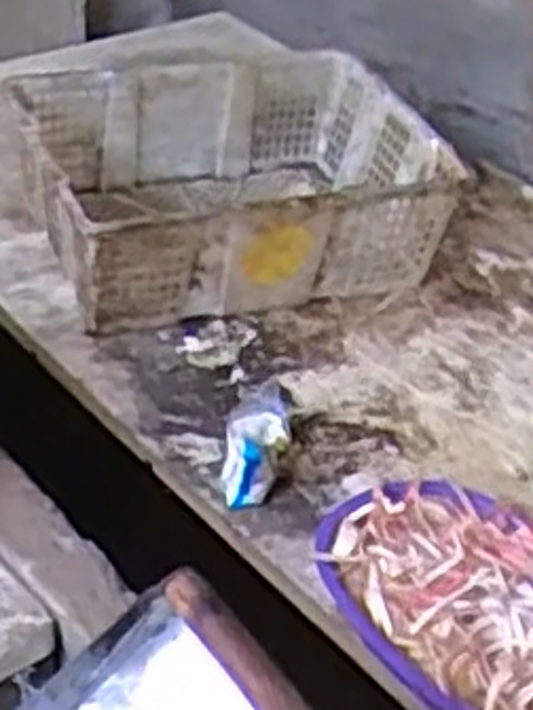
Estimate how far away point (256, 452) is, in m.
1.229
